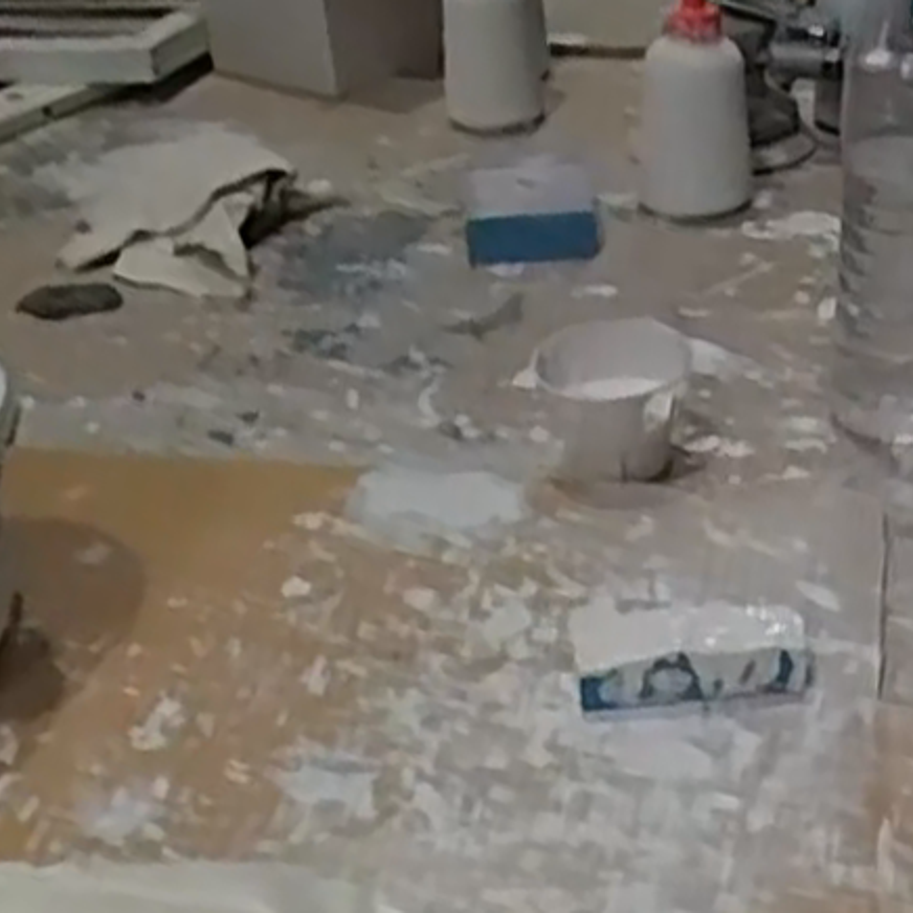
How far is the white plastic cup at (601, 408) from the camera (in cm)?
61.8
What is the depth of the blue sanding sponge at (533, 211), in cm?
83.7
